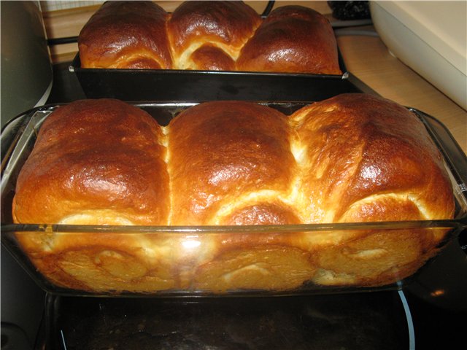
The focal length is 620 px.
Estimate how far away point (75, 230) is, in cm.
36.6
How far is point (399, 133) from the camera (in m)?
0.410
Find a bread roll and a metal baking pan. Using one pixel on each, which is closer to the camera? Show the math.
Bread roll: pixel (232, 192), depth ≈ 39.5 cm
Metal baking pan: pixel (206, 84), depth ≈ 52.4 cm
Depths: 39.5 < 52.4
Answer: bread roll
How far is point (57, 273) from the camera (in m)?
0.397
